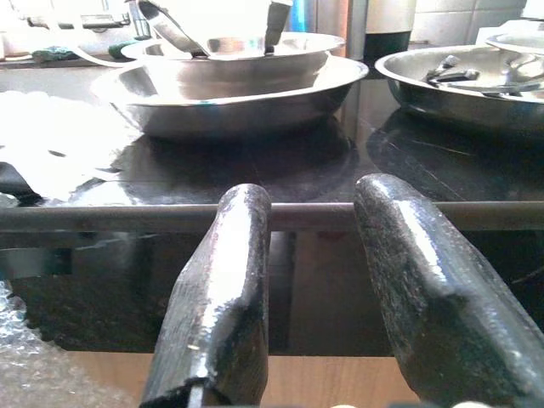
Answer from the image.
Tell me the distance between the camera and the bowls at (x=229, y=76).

7.8 inches

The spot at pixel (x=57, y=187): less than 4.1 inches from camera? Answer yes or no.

no

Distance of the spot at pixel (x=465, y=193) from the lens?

6.1 inches

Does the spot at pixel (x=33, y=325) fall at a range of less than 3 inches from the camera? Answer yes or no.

no

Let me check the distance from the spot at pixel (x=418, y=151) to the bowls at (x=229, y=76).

4.6 inches

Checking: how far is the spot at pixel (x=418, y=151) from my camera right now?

7.7 inches

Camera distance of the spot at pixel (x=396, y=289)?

2.7 inches

